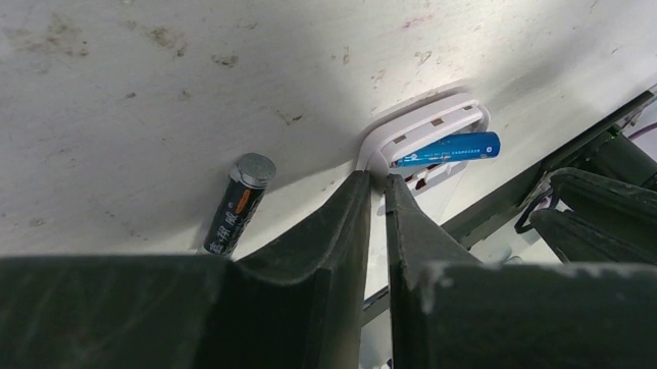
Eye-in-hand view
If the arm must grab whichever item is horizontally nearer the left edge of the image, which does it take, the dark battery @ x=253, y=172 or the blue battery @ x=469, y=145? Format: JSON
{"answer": "the dark battery"}
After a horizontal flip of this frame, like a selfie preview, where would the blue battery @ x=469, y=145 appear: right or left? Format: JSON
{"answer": "left"}
